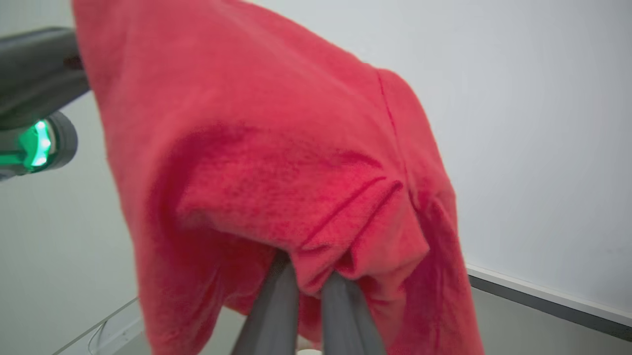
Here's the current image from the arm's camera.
Need depth of the surface at (120, 282) from the camera. (Unit: centimeters)
Answer: around 63 cm
Calculate the distance from the surface at (418, 52) to the surface at (576, 222). (Unit: centimeters)
Answer: around 44 cm
camera to the surface at (418, 52) distance pls
(Unit: centimeters)
Answer: around 47 cm
